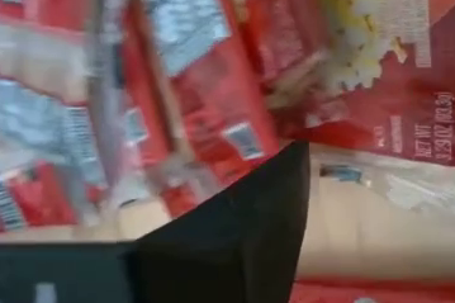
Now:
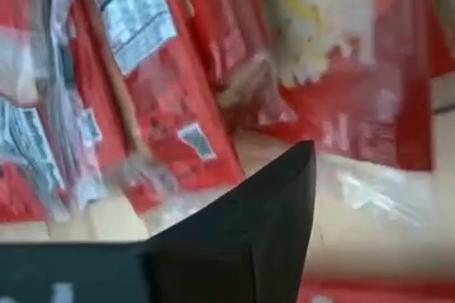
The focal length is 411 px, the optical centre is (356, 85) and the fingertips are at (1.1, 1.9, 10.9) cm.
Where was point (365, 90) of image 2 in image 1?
[420, 94]
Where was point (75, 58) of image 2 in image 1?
[124, 59]
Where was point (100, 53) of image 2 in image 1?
[146, 54]
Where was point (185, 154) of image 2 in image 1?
[229, 154]
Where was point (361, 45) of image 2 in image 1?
[416, 51]
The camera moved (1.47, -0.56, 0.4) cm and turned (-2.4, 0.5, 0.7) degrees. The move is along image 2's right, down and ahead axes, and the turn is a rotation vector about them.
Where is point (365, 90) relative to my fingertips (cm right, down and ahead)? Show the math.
Same point in image 1: (420, 94)
Lens distortion: small
Corrected for the turn = (420, 94) rotated by (2.4, -0.5, -0.7) degrees = (416, 76)
Shift in x = 416 - 365 = 51 px
Pixels from centre = 416 - 356 = 60 px
Depth = (focal length × move right - pixels from centre × move ahead) / shift = (411 × 1.47 - 60 × 0.4) / 51 = (604.17 - 24) / 51 = 580.17 / 51 = 11.4 cm
Right of the camera = (x - centre x) × depth / focal length = (365 - 356) × 11.4 / 411 = 0.2 cm
Down from the camera = (y - centre y) × depth / focal length = (90 - 85) × 11.4 / 411 = 0.1 cm
Offset = (right, down, depth) - fingertips = (0.2, 0.1, 11.4) - (1.1, 1.9, 10.9) = (-0.9, -1.8, 0.5) cm
If I closed now, would that point be between the fingertips? maybe
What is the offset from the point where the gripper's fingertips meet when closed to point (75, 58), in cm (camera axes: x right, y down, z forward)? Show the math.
Same point in image 1: (124, 59)
Lens distortion: small
Corrected for the turn = (124, 59) rotated by (2.4, -0.5, -0.7) degrees = (118, 44)
Shift in x = 118 - 75 = 43 px
Pixels from centre = 118 - 356 = -238 px
Depth = (focal length × move right - pixels from centre × move ahead) / shift = (411 × 1.47 - (-238) × 0.4) / 43 = (604.17 - (-95.2)) / 43 = 699.37 / 43 = 16.3 cm
Right of the camera ≈ -11.3 cm
Down from the camera ≈ -1.1 cm
Offset = (right, down, depth) - fingertips = (-11.3, -1.1, 16.3) - (1.1, 1.9, 10.9) = (-12.4, -3.0, 5.4) cm
If I closed now, would that point be between the fingertips? no
